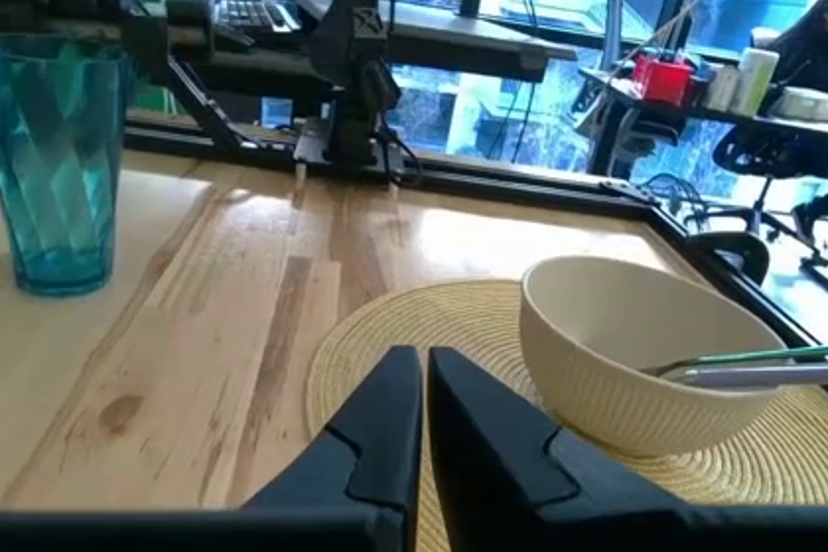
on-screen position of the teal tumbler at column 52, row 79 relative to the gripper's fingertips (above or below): above
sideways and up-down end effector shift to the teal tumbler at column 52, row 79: left: 7.4 inches; up: 1.0 inches
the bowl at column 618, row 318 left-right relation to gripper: right
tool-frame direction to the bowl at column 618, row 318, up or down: down
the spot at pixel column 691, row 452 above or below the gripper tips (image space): below
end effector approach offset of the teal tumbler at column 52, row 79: 10.7 inches
